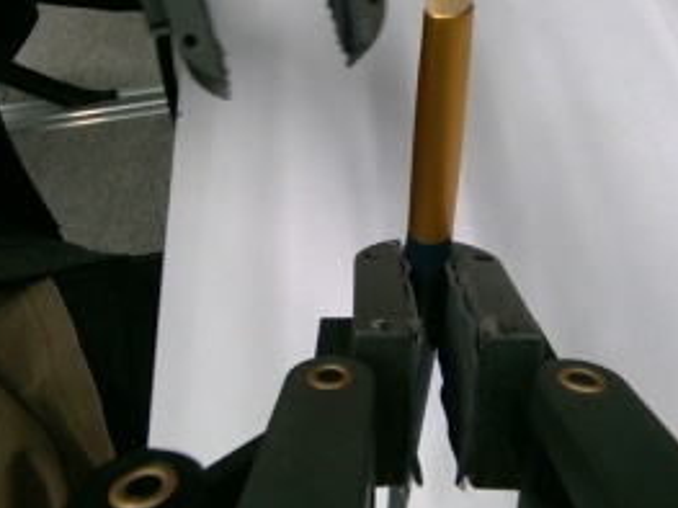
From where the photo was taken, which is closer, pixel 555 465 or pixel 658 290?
pixel 555 465

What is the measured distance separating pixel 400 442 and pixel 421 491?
124 mm

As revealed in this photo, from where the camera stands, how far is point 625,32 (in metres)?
0.278

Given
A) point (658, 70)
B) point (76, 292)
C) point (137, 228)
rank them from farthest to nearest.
point (137, 228), point (76, 292), point (658, 70)

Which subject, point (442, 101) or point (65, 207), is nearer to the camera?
point (442, 101)

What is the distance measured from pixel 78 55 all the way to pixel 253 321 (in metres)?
1.322

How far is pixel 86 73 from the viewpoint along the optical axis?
1281 millimetres

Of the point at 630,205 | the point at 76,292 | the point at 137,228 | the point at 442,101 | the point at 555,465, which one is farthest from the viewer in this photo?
the point at 137,228

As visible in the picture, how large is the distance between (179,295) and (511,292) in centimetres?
18.4

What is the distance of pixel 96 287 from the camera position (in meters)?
0.369

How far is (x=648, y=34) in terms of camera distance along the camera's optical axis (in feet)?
0.904

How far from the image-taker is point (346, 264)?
0.780 feet

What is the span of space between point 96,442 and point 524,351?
0.969 feet

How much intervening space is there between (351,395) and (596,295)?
0.176 metres

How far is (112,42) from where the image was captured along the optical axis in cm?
132.1

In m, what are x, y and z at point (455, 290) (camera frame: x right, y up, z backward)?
(0.019, -0.006, -0.089)

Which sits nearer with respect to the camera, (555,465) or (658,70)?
(555,465)

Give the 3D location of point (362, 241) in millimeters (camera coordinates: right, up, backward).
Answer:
(10, 6, -242)

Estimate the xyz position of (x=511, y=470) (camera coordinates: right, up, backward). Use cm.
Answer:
(2.5, -3.1, -7.8)

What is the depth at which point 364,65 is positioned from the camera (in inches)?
11.48

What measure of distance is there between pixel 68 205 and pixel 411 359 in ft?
3.894

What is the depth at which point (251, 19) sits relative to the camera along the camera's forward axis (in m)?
0.322

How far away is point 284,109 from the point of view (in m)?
0.285
